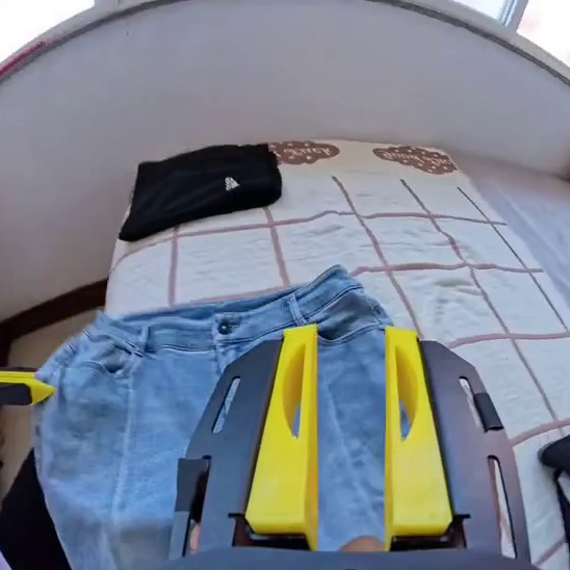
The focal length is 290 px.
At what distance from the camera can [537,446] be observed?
0.267 meters

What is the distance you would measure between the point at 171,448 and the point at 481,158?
1.280 meters

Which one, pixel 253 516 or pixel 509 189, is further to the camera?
pixel 509 189

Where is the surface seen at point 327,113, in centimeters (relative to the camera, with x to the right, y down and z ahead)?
(9.8, -52.8, 83.9)

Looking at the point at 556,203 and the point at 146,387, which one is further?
the point at 556,203

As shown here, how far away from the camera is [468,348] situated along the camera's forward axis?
1.273ft

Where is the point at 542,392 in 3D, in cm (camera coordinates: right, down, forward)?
(41.5, 15.1, 32.4)

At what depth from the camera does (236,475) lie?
0.205 ft

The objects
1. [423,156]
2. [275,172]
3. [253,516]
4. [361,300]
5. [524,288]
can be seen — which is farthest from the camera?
[423,156]

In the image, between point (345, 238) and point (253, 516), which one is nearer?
point (253, 516)

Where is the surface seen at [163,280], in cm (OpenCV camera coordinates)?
(-21.4, -1.7, 51.2)

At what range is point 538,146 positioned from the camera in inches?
35.25

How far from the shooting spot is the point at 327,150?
0.844 meters

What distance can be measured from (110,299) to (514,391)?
2.313 ft

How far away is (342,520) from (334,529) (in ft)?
0.045

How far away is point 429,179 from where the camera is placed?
757 mm

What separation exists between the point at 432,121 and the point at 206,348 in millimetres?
998

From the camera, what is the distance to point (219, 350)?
36.9 cm

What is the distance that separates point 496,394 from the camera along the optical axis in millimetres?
332

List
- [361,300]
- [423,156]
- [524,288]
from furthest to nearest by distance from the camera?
[423,156] > [524,288] > [361,300]

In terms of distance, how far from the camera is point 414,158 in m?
0.845

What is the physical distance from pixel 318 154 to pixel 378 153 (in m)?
0.184

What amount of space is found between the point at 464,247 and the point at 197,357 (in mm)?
561
